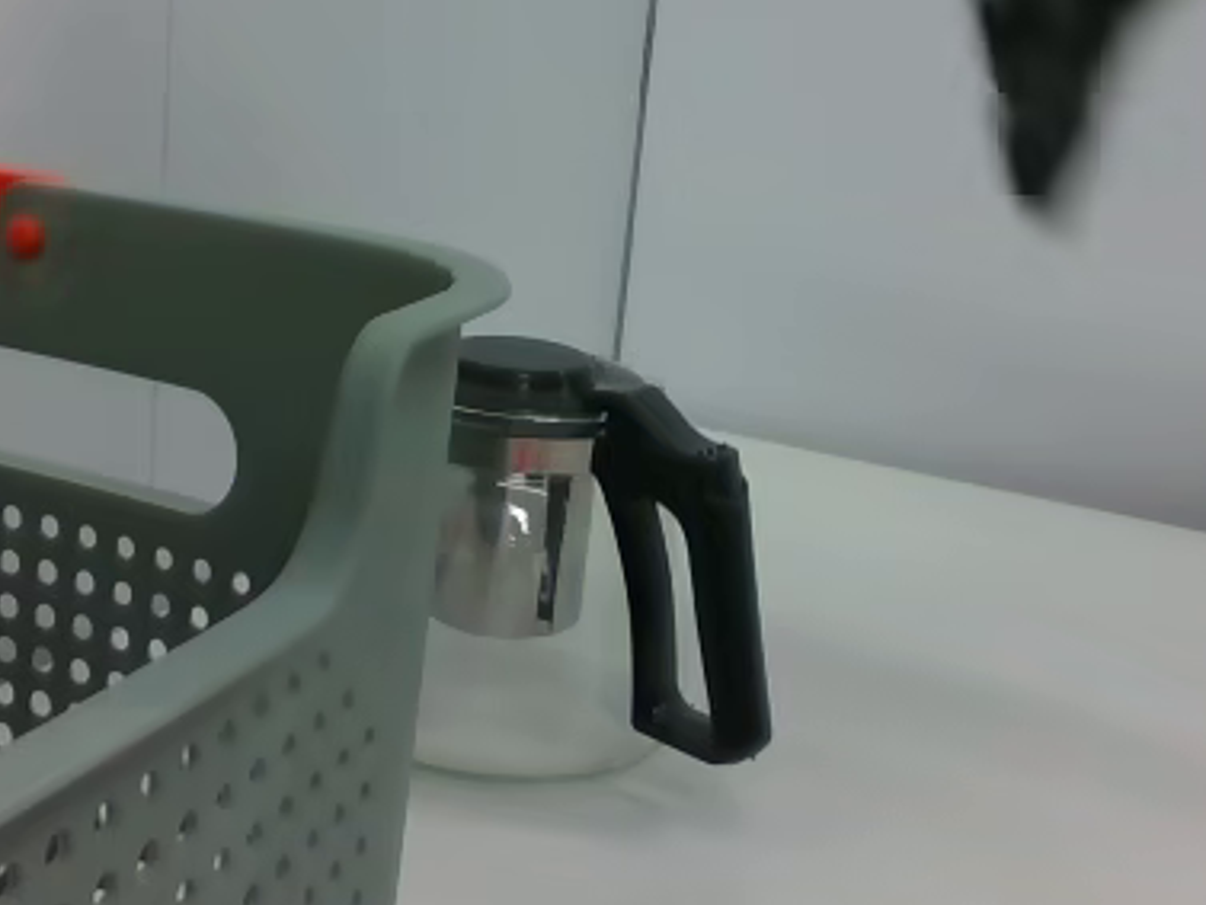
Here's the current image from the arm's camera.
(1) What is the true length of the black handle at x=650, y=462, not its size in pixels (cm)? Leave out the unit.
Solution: 11.0
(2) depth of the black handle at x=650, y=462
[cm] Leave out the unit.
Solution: 55.6
